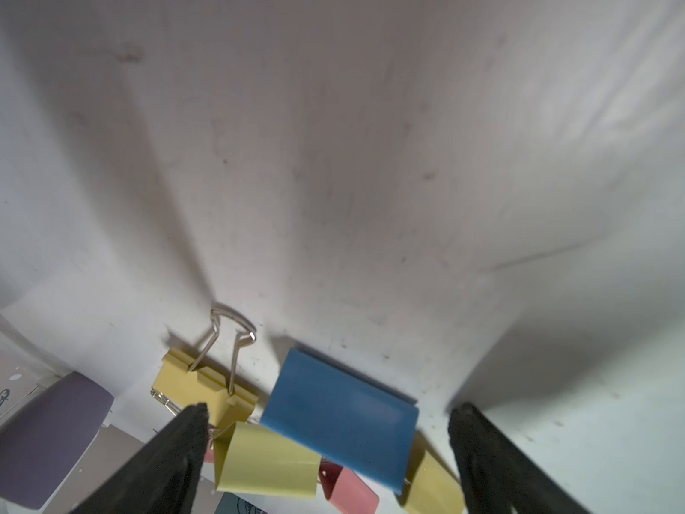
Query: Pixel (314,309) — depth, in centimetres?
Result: Approx. 9.1 cm.
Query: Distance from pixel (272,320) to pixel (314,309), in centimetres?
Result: Approx. 2.2 cm.
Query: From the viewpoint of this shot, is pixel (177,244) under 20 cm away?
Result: Yes.
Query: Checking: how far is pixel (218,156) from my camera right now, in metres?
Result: Approx. 0.066 m.
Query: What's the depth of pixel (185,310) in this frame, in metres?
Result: Approx. 0.122 m.
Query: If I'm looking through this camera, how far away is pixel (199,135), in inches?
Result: Approx. 2.5 in.
